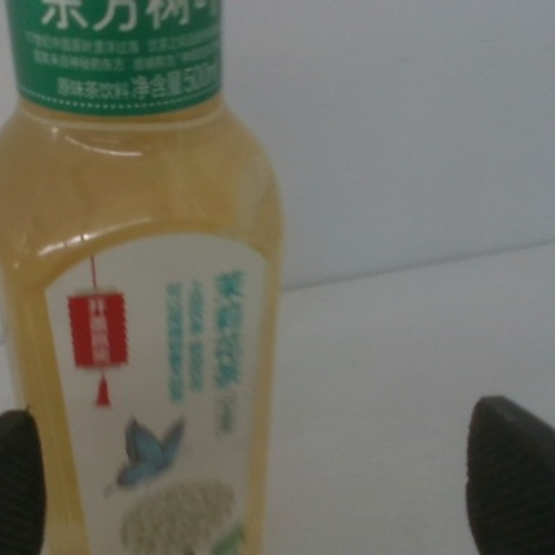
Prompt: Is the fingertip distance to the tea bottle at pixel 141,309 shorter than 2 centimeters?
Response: no

